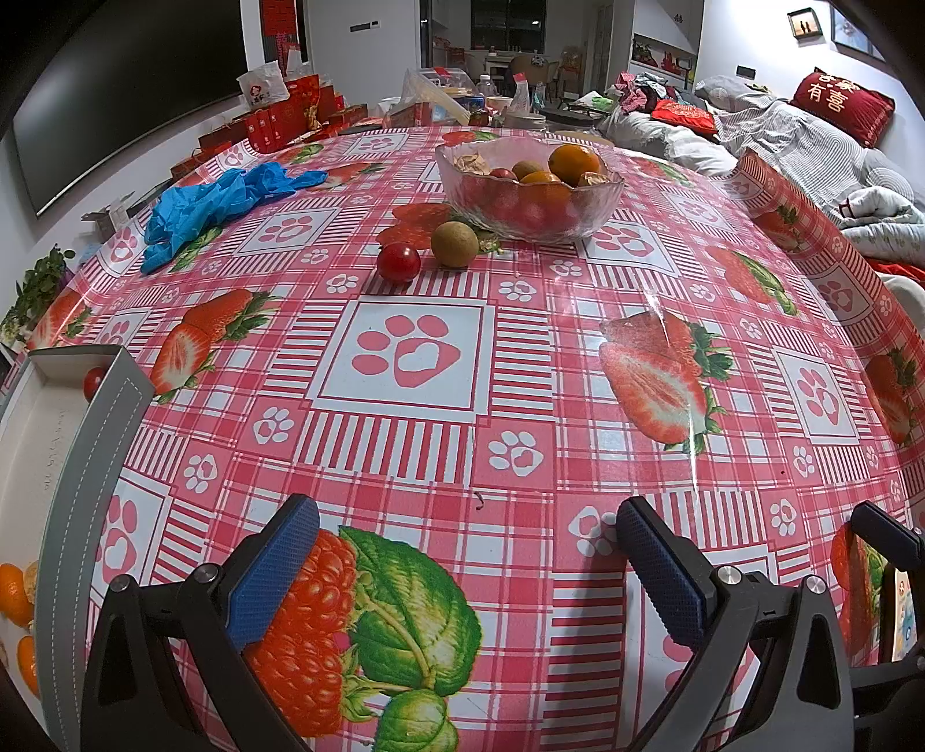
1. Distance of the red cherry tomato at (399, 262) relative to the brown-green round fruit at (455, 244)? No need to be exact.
3 cm
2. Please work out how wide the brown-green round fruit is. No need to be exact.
3 cm
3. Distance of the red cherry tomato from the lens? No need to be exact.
17 cm
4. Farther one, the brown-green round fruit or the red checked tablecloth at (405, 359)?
The brown-green round fruit
